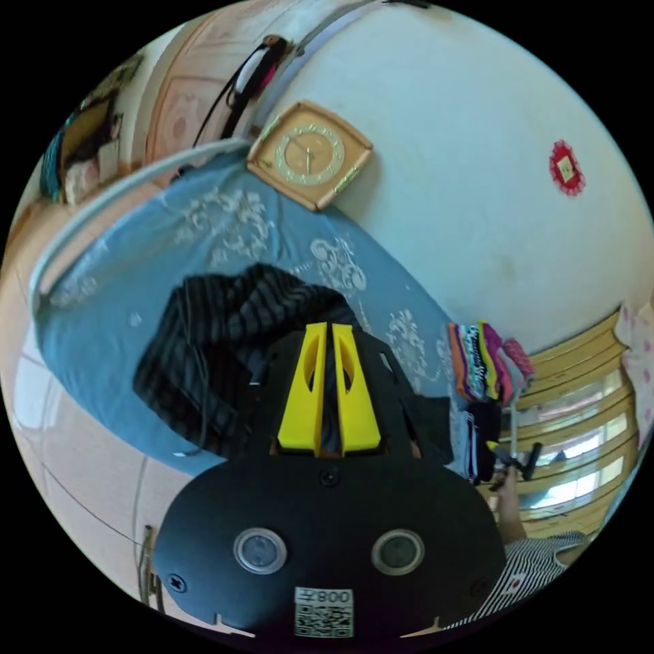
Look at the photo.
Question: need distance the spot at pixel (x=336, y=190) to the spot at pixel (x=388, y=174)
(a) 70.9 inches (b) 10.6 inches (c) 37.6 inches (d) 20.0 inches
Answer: (b) 10.6 inches

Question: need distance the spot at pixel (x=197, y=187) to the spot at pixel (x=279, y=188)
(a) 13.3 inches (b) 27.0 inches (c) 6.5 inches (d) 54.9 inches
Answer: (a) 13.3 inches

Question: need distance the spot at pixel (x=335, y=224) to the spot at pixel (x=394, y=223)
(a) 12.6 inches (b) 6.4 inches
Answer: (a) 12.6 inches

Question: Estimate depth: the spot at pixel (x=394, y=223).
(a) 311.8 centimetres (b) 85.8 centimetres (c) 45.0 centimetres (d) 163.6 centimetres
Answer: (b) 85.8 centimetres

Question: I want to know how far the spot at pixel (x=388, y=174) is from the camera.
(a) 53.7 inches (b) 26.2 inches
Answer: (b) 26.2 inches

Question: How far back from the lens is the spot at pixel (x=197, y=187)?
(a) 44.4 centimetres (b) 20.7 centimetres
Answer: (a) 44.4 centimetres

